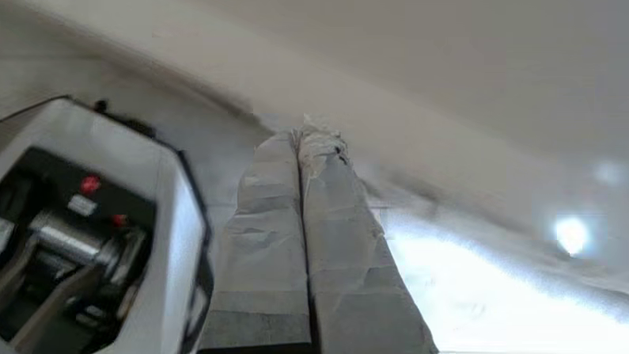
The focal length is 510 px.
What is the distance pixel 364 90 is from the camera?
245mm

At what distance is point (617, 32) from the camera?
0.252 meters

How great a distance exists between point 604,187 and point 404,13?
12.6cm

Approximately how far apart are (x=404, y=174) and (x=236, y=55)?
98 mm

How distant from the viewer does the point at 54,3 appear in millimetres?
231

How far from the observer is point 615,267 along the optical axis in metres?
0.261

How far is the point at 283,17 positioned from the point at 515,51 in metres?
0.109

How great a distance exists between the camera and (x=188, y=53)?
9.35 inches

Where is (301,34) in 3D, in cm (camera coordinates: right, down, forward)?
(-0.7, -6.7, 24.1)

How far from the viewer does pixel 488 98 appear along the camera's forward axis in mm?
250

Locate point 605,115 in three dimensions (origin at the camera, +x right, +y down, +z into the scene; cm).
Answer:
(13.5, -2.9, 25.5)

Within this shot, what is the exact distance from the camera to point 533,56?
250 mm

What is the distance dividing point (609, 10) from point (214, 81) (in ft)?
0.612

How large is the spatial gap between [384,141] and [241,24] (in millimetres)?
87

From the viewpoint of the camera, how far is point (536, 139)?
25.3cm

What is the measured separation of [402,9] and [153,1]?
117mm

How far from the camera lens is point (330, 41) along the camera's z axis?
0.795 feet

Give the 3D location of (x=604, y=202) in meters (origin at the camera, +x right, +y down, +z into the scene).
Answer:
(0.136, 0.012, 0.258)
